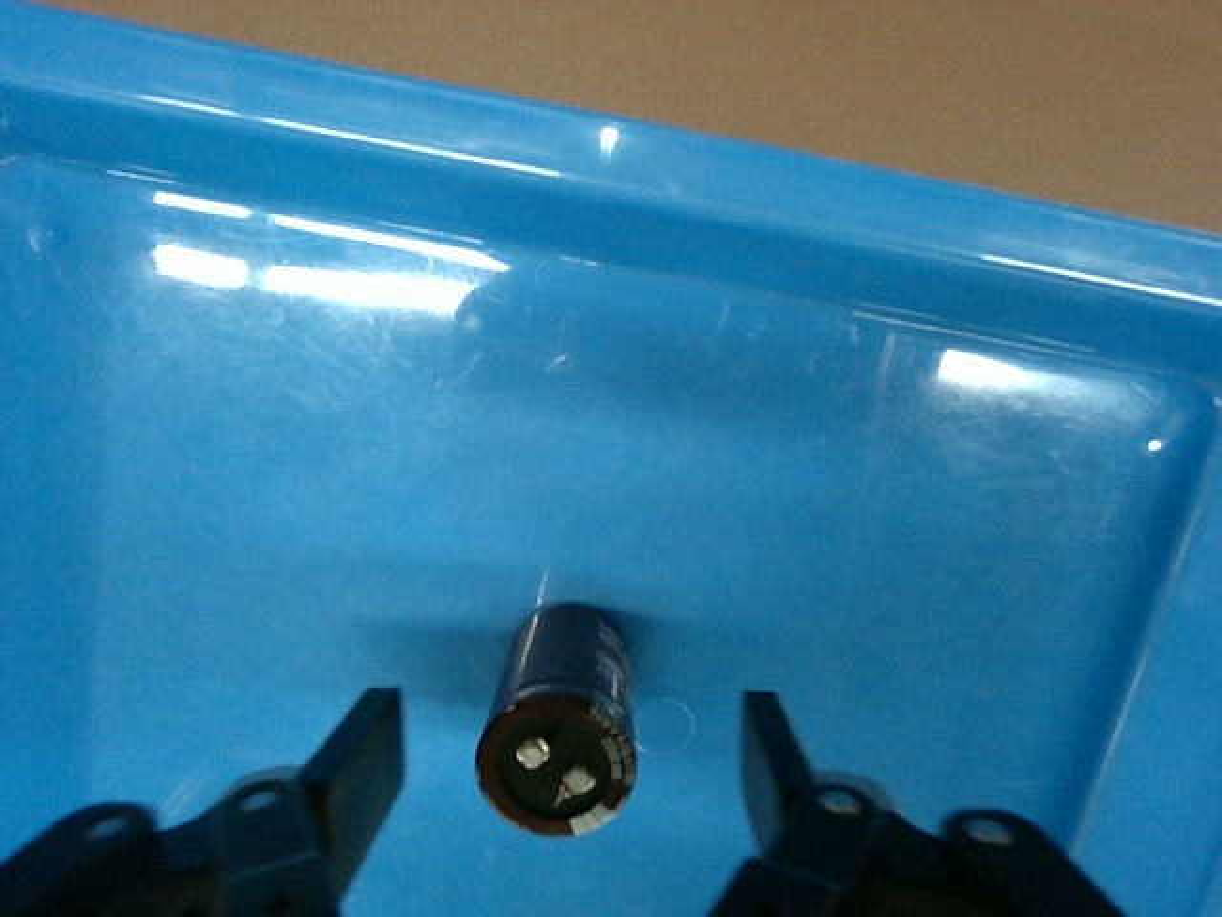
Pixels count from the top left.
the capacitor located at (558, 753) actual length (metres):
0.052
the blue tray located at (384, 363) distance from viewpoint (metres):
0.168
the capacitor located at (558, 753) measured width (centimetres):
2.7
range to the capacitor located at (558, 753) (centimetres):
13.8
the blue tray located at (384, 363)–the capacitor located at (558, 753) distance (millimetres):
93
